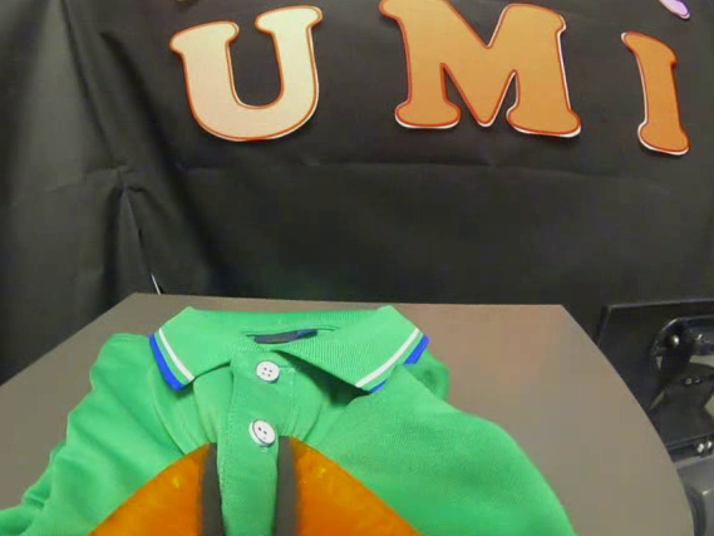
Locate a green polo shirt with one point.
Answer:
(427, 450)

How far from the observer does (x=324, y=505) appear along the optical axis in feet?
0.307

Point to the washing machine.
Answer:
(697, 375)

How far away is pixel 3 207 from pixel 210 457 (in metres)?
0.818

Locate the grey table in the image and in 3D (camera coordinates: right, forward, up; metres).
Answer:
(565, 362), at (0.155, 0.264, -0.072)

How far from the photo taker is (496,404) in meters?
0.229

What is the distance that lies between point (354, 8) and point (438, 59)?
0.206 metres

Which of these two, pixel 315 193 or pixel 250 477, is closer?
pixel 250 477

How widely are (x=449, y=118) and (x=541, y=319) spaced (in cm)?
56.4

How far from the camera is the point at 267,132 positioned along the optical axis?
812mm

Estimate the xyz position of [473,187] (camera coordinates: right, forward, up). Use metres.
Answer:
(0.237, 0.783, 0.180)

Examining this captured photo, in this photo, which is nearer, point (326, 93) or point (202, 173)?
point (326, 93)

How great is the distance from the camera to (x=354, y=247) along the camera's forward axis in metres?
0.874

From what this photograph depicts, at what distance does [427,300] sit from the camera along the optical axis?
88.7 centimetres

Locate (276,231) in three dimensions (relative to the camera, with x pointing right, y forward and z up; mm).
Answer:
(-174, 891, 93)

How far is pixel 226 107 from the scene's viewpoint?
802 mm

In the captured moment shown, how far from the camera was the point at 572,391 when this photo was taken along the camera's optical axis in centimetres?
23.4

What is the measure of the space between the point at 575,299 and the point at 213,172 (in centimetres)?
86.4

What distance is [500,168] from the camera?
0.759 m

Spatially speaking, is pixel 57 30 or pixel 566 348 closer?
pixel 566 348
